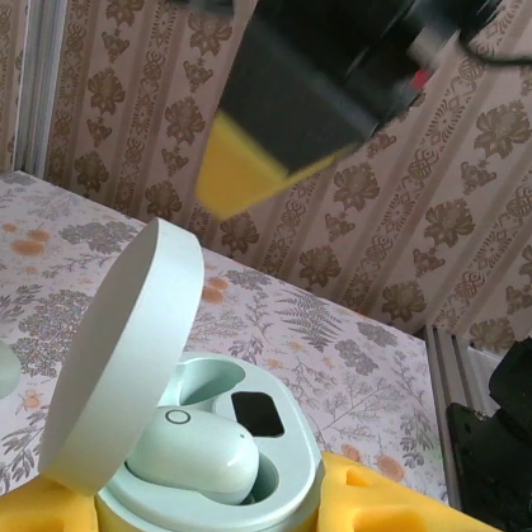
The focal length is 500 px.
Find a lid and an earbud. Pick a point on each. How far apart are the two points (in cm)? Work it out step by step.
Lid: pixel (133, 330), depth ≈ 6.5 cm
Earbud: pixel (201, 451), depth ≈ 7.4 cm
Gap in the image plane ≈ 2.0 cm
Depth gap = 7.4 - 6.5 = 0.9 cm
Distance = √(gap in the image plane² + depth gap²) = √(2.0² + 0.9²) = 2.2 cm
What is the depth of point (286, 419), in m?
0.089
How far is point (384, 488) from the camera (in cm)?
7.4
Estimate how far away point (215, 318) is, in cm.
61.0
